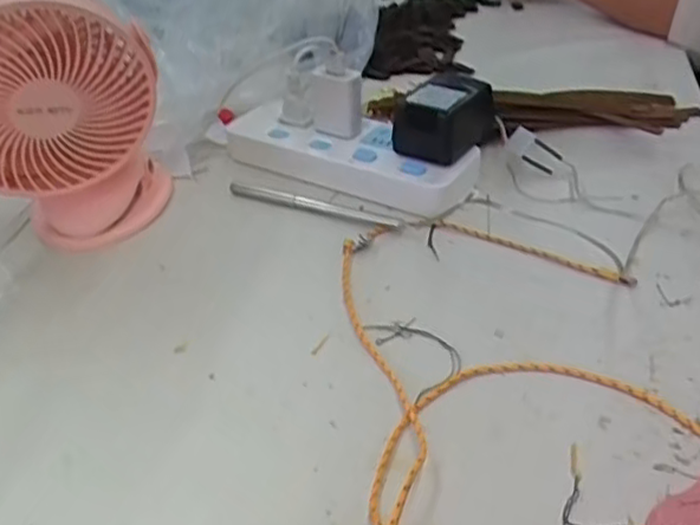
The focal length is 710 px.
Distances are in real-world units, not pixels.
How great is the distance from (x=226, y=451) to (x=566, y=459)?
17.0 centimetres

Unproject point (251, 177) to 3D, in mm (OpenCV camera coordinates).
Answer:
(-80, -69, 574)

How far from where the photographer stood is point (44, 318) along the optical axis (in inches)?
17.60

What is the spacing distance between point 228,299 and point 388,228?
124mm

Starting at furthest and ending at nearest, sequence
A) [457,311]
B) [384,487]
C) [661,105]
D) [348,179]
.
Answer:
[661,105] > [348,179] > [457,311] > [384,487]

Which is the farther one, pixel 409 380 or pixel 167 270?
pixel 167 270

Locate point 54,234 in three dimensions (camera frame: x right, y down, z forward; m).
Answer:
(-0.218, -0.021, 0.522)

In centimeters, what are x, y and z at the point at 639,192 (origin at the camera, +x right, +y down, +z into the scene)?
(21.5, -5.2, 52.4)

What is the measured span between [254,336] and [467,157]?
0.712 ft

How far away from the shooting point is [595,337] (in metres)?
0.408

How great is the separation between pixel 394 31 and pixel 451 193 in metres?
0.389

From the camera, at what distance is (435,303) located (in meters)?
0.439

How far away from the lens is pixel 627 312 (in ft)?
1.390

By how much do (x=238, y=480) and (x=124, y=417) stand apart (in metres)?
0.083

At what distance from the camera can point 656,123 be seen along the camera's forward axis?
589 millimetres

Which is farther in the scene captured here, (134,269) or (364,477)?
(134,269)

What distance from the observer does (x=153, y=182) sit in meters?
0.566

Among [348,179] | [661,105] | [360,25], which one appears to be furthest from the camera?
[360,25]

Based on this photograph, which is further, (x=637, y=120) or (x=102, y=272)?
(x=637, y=120)

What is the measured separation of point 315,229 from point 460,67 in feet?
0.989

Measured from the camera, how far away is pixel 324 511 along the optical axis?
1.085 ft

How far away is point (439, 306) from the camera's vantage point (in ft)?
1.438

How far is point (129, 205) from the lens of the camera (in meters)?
0.539
